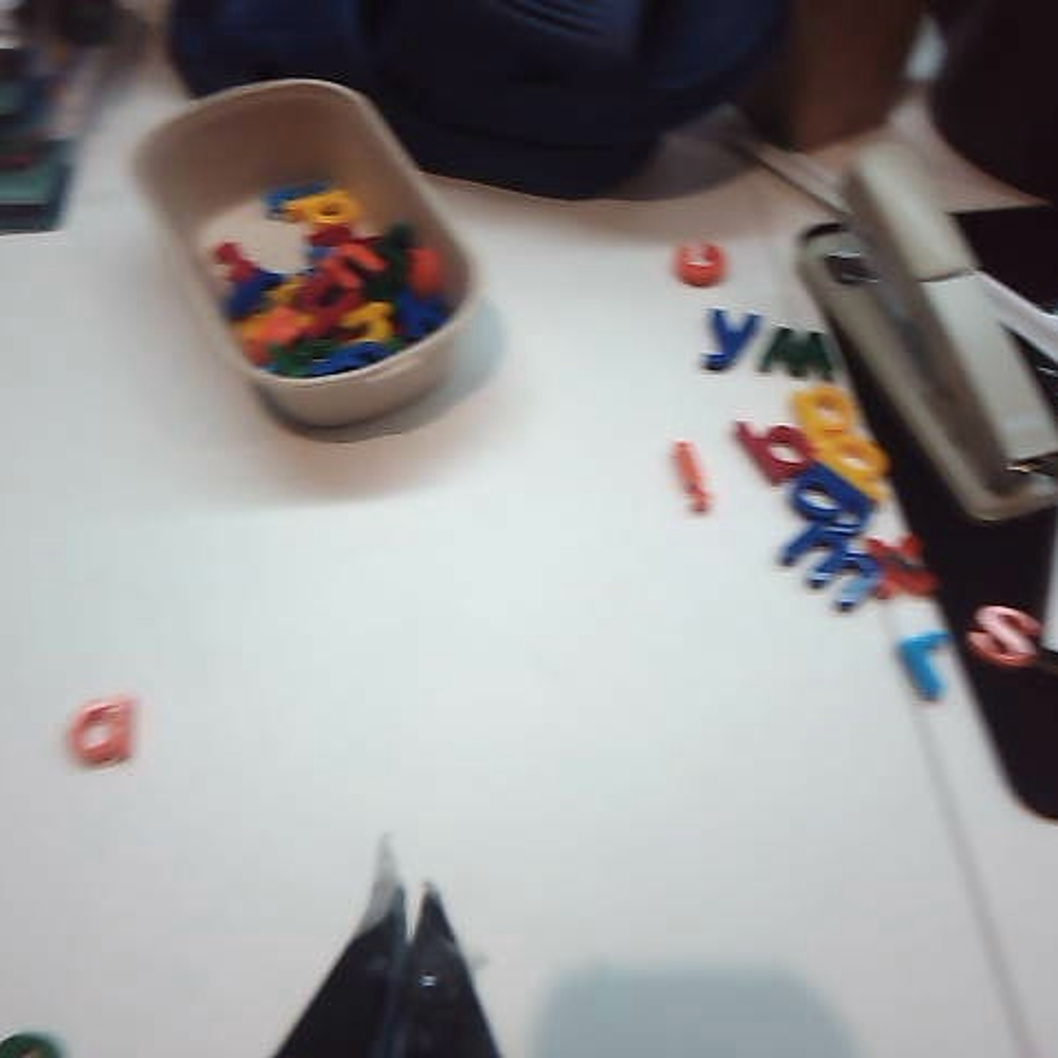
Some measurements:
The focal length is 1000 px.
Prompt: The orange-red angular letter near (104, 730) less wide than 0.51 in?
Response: No

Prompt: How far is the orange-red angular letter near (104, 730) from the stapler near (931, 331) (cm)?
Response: 34.6 cm

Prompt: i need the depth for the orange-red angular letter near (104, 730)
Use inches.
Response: 14.0 in

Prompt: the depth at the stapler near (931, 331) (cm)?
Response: 39.6 cm

